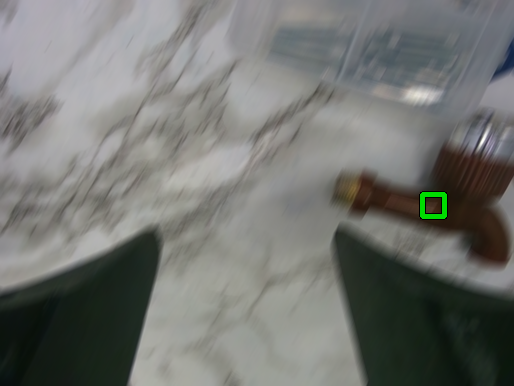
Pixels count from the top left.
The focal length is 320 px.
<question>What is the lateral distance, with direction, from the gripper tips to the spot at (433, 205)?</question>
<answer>right: 0.107 m</answer>
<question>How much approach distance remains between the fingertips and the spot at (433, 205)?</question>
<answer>about 0.029 m</answer>
